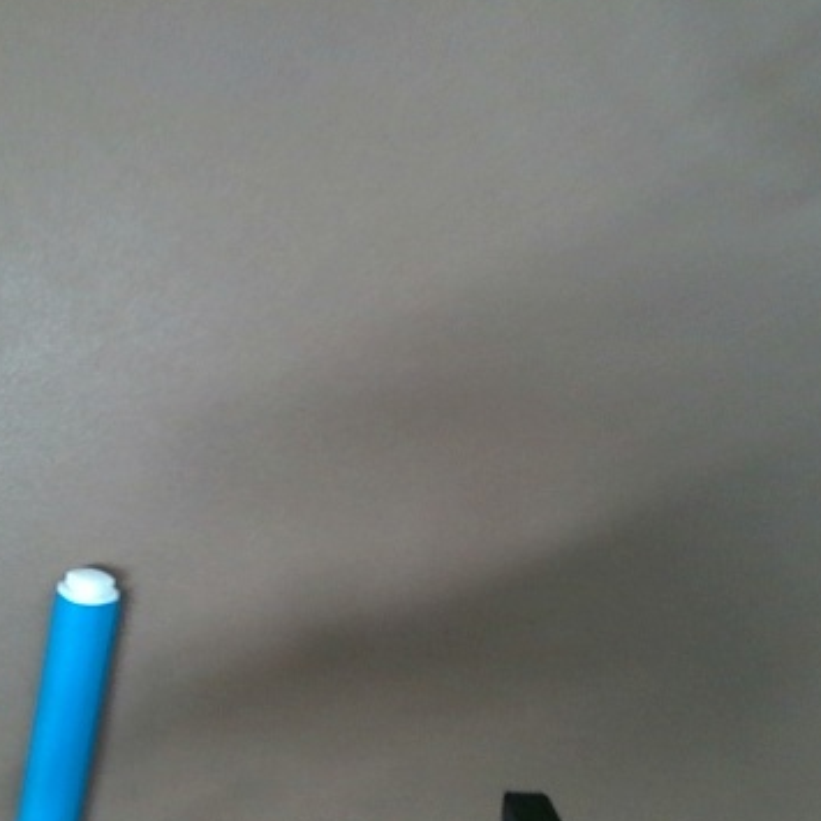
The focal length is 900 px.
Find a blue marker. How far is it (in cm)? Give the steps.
Position in the image: (58, 787)
Edge pixels: (20, 798), (84, 809)
Apparent size = √((84 − 20)² + (809 − 798)²) = 65 px
Real size ≈ 1.7 cm
Depth = focal length × real size ÷ apparent size = 900 × 1.7 ÷ 65 = 23.5 cm
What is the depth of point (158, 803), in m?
0.24
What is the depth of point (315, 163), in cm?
21.9
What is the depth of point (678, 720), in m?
0.24
